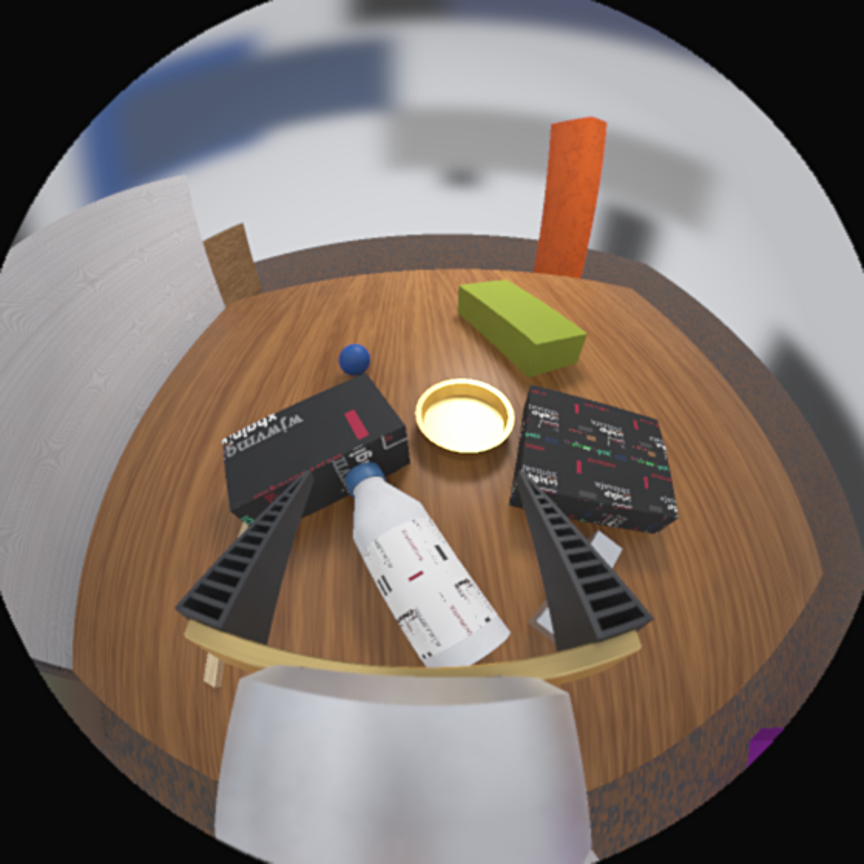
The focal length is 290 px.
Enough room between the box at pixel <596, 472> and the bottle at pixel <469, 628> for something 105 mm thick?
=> no
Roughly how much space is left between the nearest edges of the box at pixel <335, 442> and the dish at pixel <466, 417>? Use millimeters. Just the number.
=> 21
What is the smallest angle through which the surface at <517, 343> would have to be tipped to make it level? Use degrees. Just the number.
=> 90
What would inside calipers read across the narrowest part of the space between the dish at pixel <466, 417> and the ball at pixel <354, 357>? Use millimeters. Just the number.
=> 89
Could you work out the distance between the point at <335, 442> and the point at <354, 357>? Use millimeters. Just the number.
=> 143
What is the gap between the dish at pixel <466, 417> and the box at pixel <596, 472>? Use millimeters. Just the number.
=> 11
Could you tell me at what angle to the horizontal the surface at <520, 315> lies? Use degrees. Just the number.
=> 0
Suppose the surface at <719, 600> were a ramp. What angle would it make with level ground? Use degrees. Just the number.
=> 0
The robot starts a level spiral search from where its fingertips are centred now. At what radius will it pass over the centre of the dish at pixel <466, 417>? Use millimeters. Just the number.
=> 138
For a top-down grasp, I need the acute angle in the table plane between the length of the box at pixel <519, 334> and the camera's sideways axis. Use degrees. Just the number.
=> 66
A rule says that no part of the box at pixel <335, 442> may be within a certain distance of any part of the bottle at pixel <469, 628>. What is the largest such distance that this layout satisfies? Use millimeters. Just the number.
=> 5
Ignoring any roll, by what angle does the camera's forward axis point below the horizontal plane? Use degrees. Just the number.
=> 51
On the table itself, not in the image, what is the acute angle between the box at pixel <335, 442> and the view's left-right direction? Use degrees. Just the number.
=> 32
